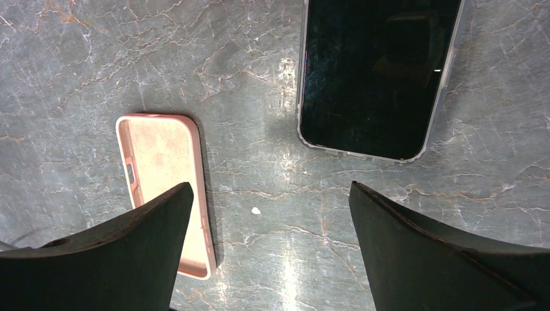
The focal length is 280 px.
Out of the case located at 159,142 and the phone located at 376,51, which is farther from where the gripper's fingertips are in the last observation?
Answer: The case.
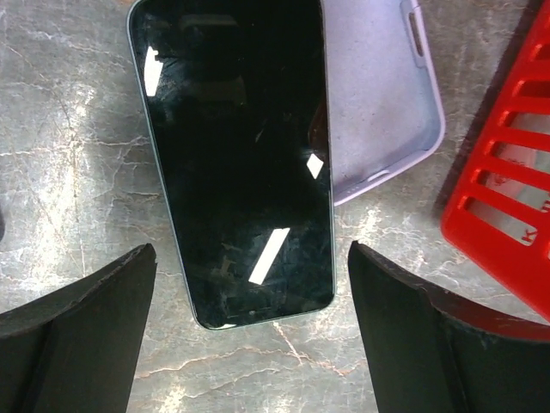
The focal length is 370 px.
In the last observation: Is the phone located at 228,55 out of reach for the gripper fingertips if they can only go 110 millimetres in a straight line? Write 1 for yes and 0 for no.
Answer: 0
